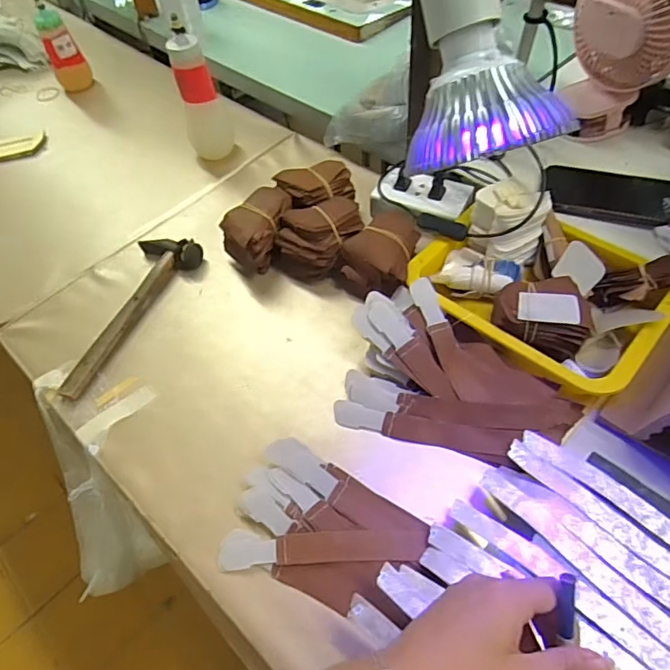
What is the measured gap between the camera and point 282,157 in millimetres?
805

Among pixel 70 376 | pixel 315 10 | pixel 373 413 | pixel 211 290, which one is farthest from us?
pixel 315 10

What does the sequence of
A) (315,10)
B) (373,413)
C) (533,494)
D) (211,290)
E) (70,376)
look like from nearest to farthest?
1. (533,494)
2. (373,413)
3. (70,376)
4. (211,290)
5. (315,10)

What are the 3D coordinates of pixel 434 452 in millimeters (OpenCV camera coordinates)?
(96, 114, 499)

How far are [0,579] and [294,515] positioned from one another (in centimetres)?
113.9

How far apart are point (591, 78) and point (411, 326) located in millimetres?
475

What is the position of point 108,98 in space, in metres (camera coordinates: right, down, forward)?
(-0.425, -0.442, 0.968)

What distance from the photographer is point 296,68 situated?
3.780 feet

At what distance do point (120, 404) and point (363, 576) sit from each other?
12.50 inches

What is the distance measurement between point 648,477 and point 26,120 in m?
1.104

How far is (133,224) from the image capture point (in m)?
0.796

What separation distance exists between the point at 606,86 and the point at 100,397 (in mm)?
759

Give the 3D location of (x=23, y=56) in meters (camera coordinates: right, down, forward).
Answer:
(-0.634, -0.566, 1.051)

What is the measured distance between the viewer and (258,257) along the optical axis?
2.069ft

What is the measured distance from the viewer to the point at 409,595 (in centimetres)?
39.9

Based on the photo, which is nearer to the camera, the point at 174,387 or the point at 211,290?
the point at 174,387

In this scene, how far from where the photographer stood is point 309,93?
1177 millimetres

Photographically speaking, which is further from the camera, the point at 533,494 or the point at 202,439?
the point at 202,439

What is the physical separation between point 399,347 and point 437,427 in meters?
0.087

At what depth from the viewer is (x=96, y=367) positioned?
1.928ft

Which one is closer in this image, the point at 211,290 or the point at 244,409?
the point at 244,409

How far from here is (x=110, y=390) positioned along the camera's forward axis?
57.9 cm

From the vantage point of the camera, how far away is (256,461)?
0.516m
